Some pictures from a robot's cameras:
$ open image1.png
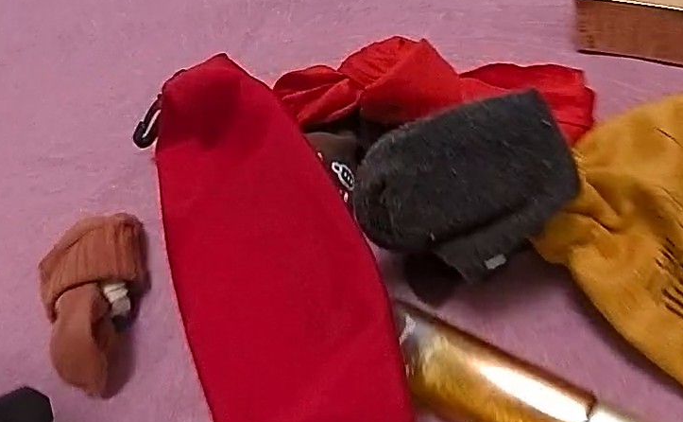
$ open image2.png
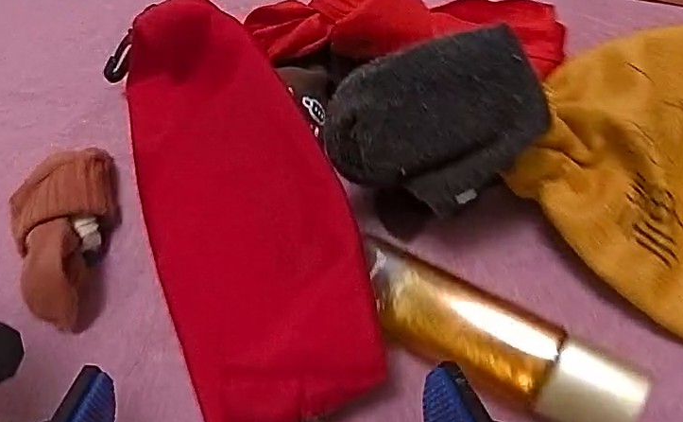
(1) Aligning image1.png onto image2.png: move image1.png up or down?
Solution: Up
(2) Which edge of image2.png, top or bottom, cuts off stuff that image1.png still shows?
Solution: Top
